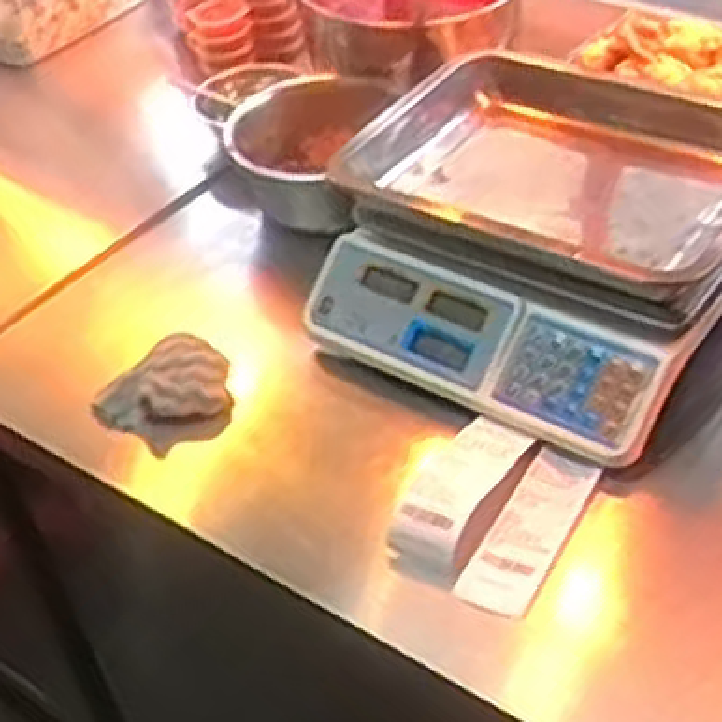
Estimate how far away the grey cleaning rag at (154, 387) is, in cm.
106.8
